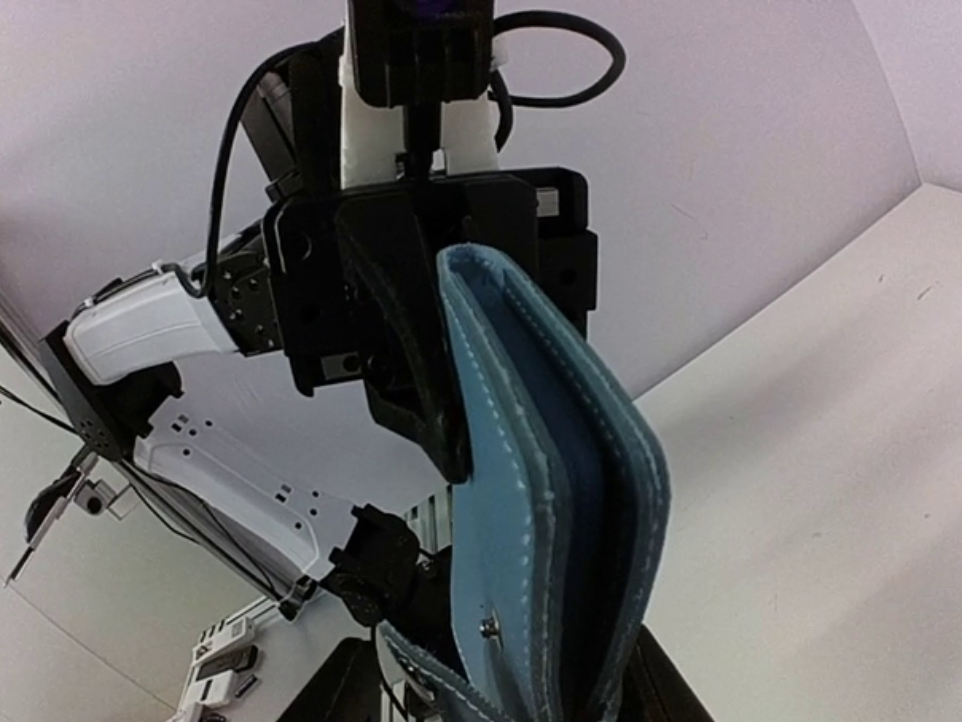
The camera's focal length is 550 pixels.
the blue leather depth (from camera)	2.1 inches
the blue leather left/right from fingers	0.3 inches to the right
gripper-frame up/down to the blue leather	2.1 inches up
